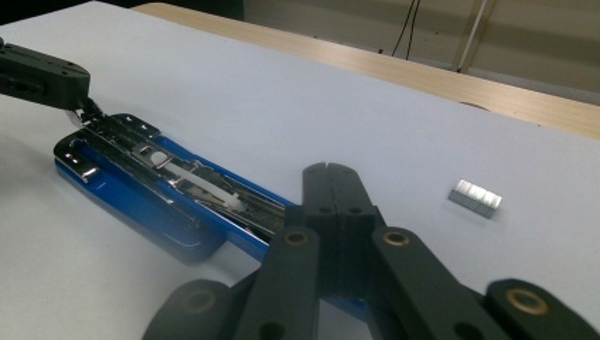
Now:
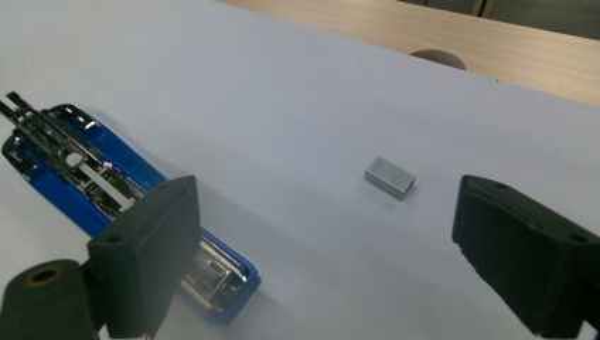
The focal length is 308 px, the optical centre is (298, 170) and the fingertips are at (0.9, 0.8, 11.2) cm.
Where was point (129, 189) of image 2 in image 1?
[229, 185]
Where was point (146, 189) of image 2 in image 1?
[249, 186]
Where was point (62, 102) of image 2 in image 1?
[122, 112]
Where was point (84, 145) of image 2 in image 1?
[163, 146]
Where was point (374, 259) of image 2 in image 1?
[482, 272]
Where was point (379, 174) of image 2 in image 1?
[467, 193]
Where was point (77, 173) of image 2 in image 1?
[162, 171]
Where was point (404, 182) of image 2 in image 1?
[492, 201]
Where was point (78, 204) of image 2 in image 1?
[156, 204]
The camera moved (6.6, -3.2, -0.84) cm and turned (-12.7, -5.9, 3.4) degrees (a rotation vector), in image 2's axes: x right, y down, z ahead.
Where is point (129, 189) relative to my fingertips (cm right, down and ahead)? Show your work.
Same point in image 1: (229, 185)
Lens distortion: small
With the camera's turn undone = (229, 185) rotated by (12.7, 5.9, -3.4) degrees = (260, 120)
Shift in x = 260 - 129 = 131 px
Pixels from centre = 260 - 298 = -38 px
Depth = (focal length * move right - pixels from centre * move ahead) / shift = (308 * 6.6 - (-38) * (-0.84)) / 131 = (2032.8 - 31.92) / 131 = 2000.88 / 131 = 15.3 cm
Right of the camera = (x - centre x) * depth / focal length = (129 - 298) * 15.3 / 308 = -8.4 cm
Down from the camera = (y - centre y) * depth / focal length = (189 - 170) * 15.3 / 308 = 0.9 cm
Offset = (right, down, depth) - fingertips = (-8.4, 0.9, 15.3) - (0.9, 0.8, 11.2) = (-9.3, 0.1, 4.1) cm
Would closing now pinch that exact spot? no
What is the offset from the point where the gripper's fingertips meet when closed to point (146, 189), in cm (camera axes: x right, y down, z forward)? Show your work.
Same point in image 1: (249, 186)
Lens distortion: small
With the camera's turn undone = (249, 186) rotated by (12.7, 5.9, -3.4) degrees = (280, 119)
Shift in x = 280 - 146 = 134 px
Pixels from centre = 280 - 298 = -18 px
Depth = (focal length * move right - pixels from centre * move ahead) / shift = (308 * 6.6 - (-18) * (-0.84)) / 134 = (2032.8 - 15.12) / 134 = 2017.68 / 134 = 15.1 cm
Right of the camera = (x - centre x) * depth / focal length = (146 - 298) * 15.1 / 308 = -7.5 cm
Down from the camera = (y - centre y) * depth / focal length = (189 - 170) * 15.1 / 308 = 0.9 cm
Offset = (right, down, depth) - fingertips = (-7.5, 0.9, 15.1) - (0.9, 0.8, 11.2) = (-8.4, 0.1, 3.9) cm
Would closing now pinch that exact spot? no
